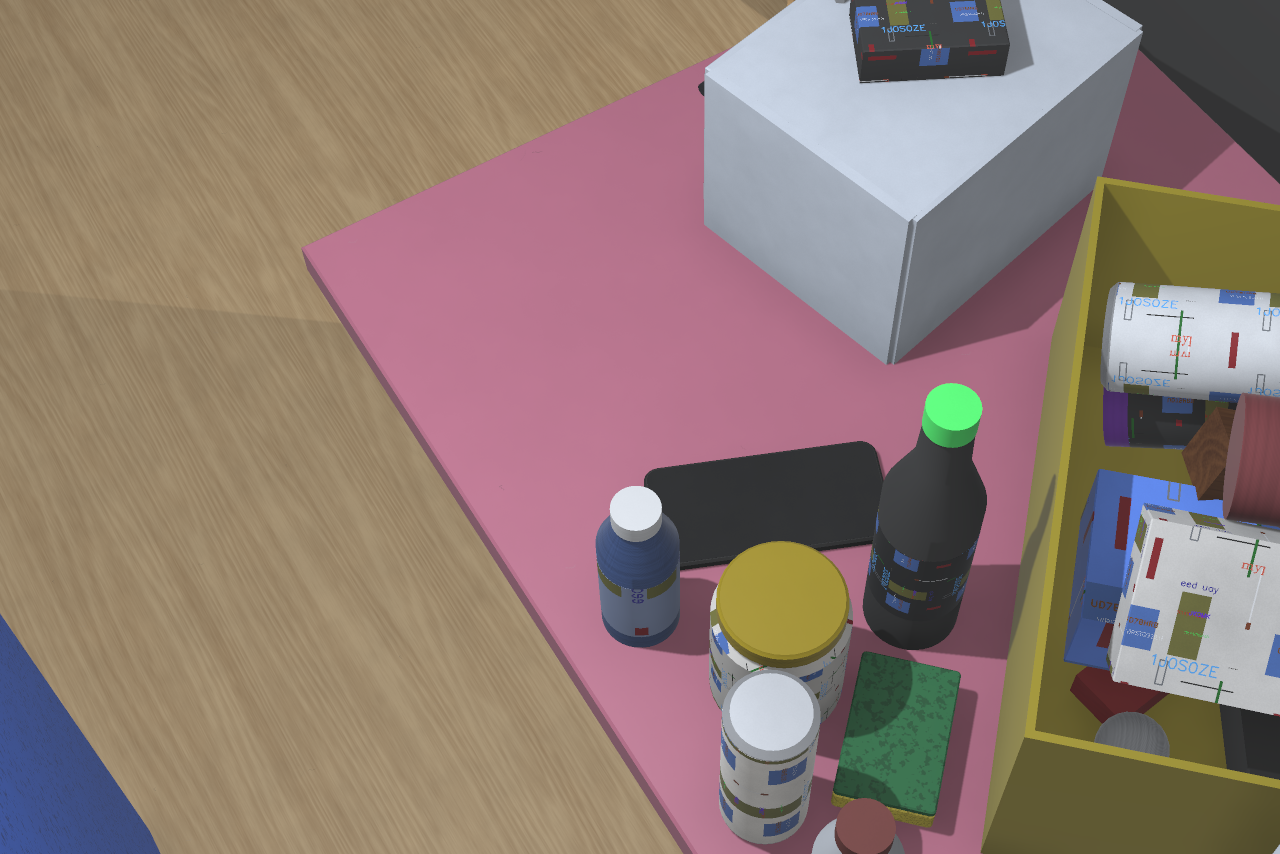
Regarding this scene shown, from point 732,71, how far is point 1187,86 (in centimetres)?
48.9

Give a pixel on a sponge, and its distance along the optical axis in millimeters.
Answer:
[897, 737], 1096 millimeters

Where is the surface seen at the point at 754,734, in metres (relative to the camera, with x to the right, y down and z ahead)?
(0.061, 0.164, 0.982)

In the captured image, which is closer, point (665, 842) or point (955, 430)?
point (955, 430)

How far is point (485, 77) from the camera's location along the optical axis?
245.9 cm

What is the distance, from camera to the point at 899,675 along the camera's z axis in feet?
3.667

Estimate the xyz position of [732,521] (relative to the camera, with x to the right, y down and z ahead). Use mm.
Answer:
(60, 61, 1198)

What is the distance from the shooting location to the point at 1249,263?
3.823 ft

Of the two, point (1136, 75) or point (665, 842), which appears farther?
point (665, 842)

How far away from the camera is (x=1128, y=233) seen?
1168mm

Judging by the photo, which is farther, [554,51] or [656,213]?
[554,51]

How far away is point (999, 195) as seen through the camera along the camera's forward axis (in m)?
1.217

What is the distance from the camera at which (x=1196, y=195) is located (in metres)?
1.128

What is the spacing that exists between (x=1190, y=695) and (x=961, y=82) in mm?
430

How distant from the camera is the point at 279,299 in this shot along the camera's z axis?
226.7 centimetres

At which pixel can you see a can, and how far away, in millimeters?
[767, 755], 978 millimeters

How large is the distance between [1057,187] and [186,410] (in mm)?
1224

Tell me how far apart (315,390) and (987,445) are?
114.1 centimetres

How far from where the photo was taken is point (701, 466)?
122.1 centimetres
